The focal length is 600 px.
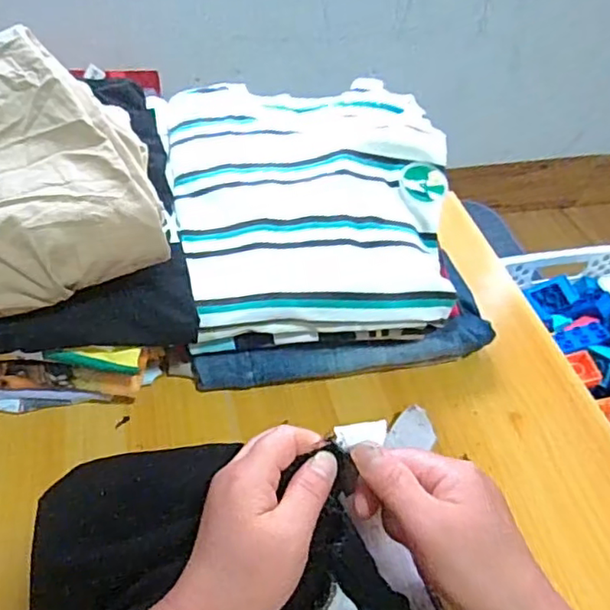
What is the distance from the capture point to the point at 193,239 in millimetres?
463

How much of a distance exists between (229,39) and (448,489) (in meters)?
0.962

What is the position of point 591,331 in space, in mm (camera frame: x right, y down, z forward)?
(287, 29, 653)

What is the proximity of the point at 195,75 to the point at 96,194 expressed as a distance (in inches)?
32.51

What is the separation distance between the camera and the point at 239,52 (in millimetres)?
1102

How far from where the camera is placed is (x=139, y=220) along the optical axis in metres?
0.362

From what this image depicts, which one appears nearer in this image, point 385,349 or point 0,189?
point 0,189

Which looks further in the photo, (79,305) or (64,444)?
(64,444)

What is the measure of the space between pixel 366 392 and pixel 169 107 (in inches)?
12.66

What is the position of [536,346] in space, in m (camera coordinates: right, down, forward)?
(0.202, 0.038, 0.565)

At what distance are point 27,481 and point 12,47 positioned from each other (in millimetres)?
321

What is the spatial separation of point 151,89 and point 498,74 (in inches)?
29.30

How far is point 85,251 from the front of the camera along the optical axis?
1.148 ft

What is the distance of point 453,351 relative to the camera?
51.2 cm

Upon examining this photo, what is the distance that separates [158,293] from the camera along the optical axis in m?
0.431

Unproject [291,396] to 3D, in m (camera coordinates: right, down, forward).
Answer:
(-0.014, 0.077, 0.499)

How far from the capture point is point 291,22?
1094mm

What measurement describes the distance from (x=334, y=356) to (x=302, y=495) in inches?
6.54

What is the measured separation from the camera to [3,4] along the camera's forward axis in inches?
37.50

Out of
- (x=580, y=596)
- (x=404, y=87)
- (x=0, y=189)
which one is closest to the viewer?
(x=0, y=189)

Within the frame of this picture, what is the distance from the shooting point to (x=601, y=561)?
43.1 cm

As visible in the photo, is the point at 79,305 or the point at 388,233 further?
the point at 388,233

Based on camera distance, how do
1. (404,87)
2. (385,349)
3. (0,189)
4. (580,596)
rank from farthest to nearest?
(404,87) → (385,349) → (580,596) → (0,189)
